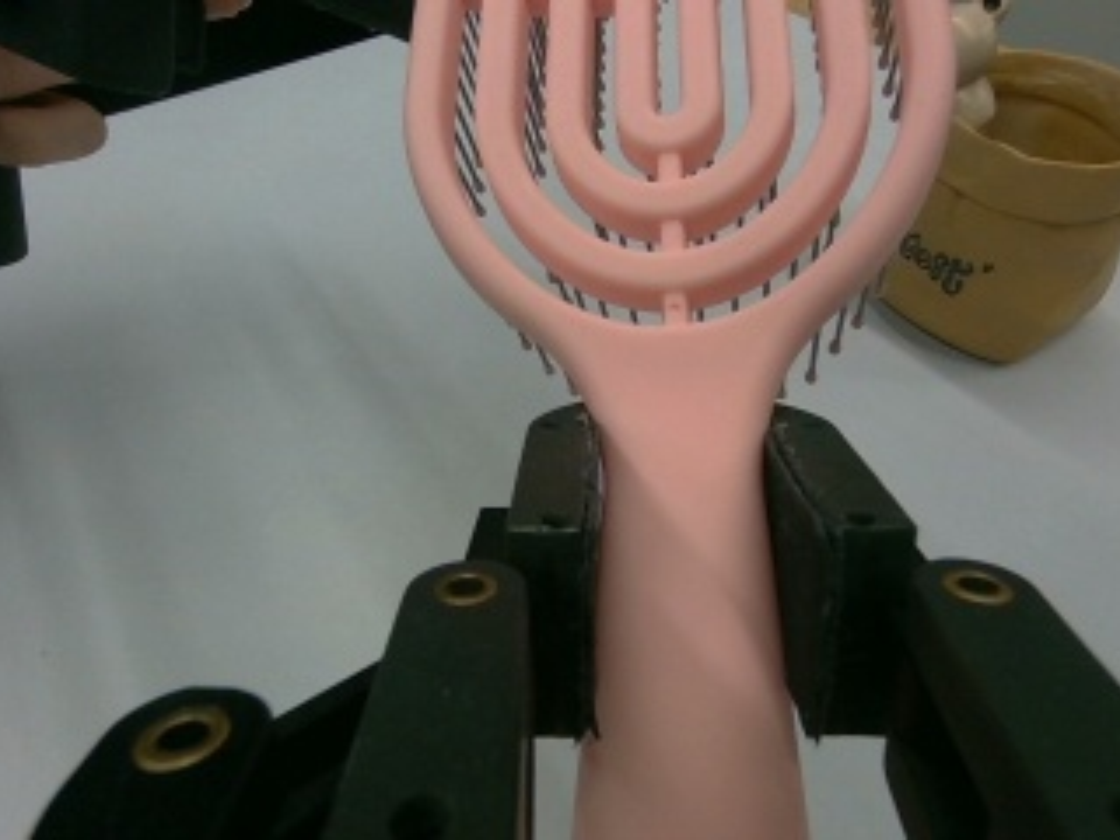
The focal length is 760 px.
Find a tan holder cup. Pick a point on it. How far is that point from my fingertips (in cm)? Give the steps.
Where the fingertips would meet: at (667, 463), depth: about 11.2 cm
Tan holder cup: at (1055, 173), depth: about 21.3 cm
Ahead = object depth - fingertip depth = 21.3 - 11.2 = 10.1 cm
Right of the fingertips: about 11.7 cm
Down from the fingertips: about -7.6 cm
Straight-line distance = sqrt(ahead^2 + right^2 + down^2) = sqrt(10.1^2 + 11.7^2 + (-7.6)^2) = 17.2 cm
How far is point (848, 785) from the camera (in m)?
0.178
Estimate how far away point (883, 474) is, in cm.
23.8
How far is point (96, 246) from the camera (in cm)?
35.4
